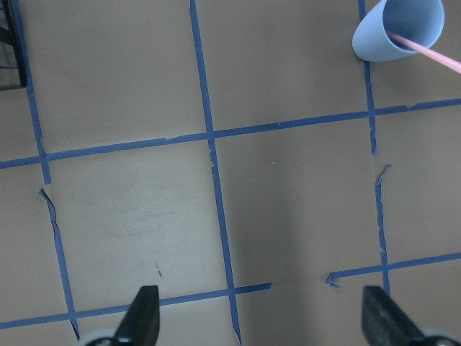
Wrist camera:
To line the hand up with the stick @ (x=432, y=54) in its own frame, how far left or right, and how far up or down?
You'd move 21.0 centimetres to the right and 16.7 centimetres up.
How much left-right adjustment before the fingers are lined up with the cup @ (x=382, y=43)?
Maybe 16.7 centimetres to the right.
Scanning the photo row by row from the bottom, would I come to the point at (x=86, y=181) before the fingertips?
No.
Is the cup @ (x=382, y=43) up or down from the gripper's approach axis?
To aim directly at the cup @ (x=382, y=43), the end effector must shift, in its own frame, up.
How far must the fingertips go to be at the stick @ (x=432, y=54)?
My estimate: 35.7 centimetres.
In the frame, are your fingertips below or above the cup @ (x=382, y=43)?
The fingertips appear below the cup @ (x=382, y=43) in the frame.
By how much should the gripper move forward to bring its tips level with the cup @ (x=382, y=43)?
Looks like 26.9 centimetres.
